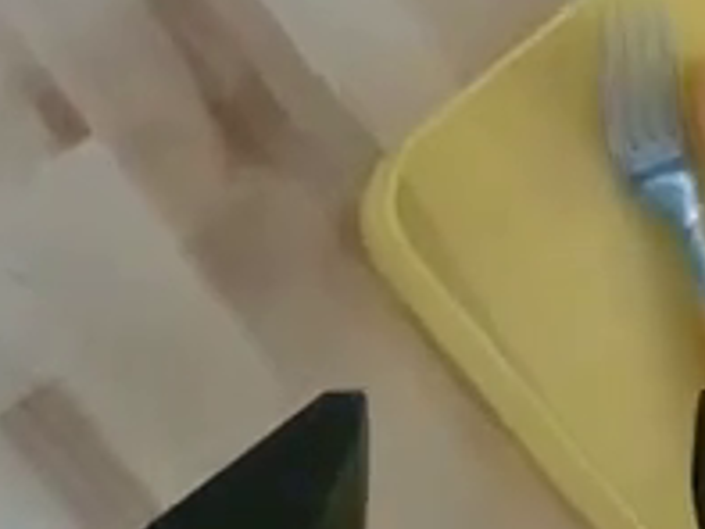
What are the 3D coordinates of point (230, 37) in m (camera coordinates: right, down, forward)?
(-0.032, -0.061, 0.315)

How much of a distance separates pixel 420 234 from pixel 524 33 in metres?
0.07

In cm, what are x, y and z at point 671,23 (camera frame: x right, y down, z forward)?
(9.5, -7.2, 34.0)

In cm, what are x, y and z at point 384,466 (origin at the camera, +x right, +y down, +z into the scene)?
(0.9, 5.5, 32.1)

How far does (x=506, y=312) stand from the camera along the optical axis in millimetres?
329

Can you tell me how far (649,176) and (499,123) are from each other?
0.05 metres

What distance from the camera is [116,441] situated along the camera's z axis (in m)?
0.31

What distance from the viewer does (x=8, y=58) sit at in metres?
0.30

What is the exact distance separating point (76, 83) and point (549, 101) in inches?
5.10

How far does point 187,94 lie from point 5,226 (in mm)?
57

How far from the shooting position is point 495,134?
0.33m

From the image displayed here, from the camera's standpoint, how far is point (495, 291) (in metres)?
0.33

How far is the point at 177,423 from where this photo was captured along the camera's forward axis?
0.31 metres

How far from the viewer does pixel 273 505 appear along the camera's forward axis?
0.08 metres

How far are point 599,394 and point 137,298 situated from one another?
0.434 feet

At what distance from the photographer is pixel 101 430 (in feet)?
1.00

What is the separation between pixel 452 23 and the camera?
32.9 cm

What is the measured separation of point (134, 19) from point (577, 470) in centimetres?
17.4
